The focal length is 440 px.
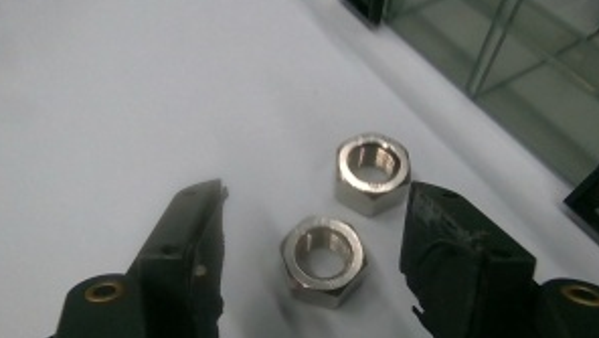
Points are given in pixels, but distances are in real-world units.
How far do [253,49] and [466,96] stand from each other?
0.262 feet

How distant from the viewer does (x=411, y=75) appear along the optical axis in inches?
6.47

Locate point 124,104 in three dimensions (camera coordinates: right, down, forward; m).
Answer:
(-0.064, -0.024, 0.158)

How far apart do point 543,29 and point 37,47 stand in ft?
0.59

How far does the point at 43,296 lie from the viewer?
0.387 feet

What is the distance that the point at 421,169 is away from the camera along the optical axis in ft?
0.46

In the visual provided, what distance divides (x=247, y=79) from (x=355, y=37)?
46 mm

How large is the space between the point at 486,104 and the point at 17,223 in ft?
0.51

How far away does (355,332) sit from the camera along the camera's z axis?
0.11m

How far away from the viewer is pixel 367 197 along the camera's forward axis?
0.408 ft

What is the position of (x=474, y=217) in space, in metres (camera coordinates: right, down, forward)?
(0.031, 0.009, 0.079)

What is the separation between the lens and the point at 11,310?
11.6 centimetres

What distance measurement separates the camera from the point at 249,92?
0.528 ft

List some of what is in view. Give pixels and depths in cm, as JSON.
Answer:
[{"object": "white table sheet", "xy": [25, 106], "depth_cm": 15.9}, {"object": "shiny hexagonal steel nut", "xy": [324, 258], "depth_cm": 12.4}, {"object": "smoky translucent plastic compartment box", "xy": [549, 65], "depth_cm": 12.2}]

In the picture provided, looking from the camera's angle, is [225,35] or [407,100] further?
[225,35]

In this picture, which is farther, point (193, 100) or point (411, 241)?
point (193, 100)

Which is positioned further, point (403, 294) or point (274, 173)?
point (274, 173)

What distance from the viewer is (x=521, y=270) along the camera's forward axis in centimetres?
6.8
